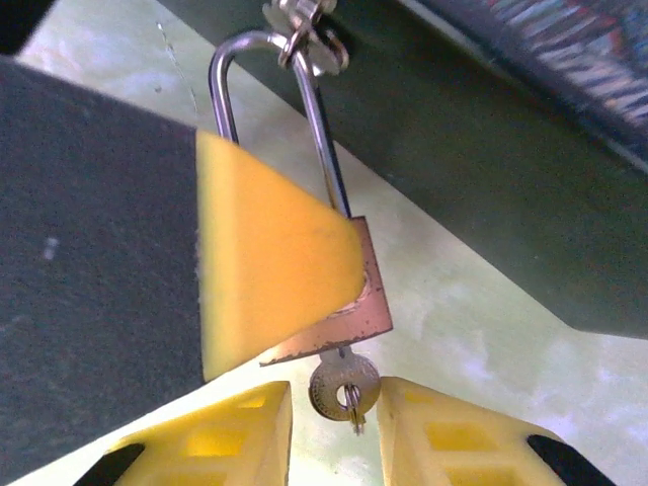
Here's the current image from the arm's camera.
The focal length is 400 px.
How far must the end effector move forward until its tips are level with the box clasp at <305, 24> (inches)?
0.6 in
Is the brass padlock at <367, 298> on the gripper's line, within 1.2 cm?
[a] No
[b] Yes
a
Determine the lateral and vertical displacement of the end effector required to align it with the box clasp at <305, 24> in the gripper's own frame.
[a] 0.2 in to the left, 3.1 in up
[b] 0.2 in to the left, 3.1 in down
a
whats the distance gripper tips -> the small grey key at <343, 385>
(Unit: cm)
0.8 cm
